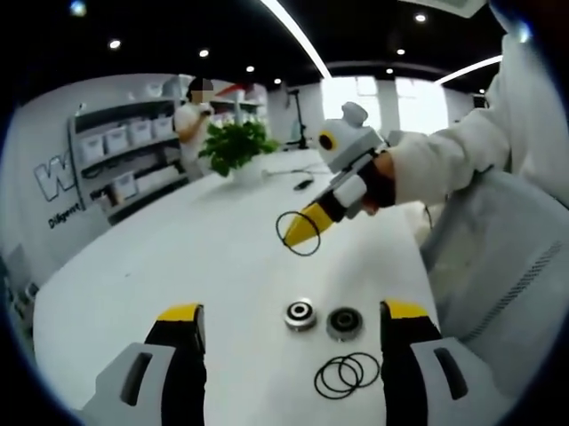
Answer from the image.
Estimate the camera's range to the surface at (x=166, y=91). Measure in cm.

175.5 cm

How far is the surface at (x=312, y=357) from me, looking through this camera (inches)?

6.5 in

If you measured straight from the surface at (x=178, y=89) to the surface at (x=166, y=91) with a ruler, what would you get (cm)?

19.5 cm

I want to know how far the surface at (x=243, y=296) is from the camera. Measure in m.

0.260 m

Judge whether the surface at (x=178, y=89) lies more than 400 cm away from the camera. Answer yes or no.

no

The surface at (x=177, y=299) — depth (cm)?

25.6 cm

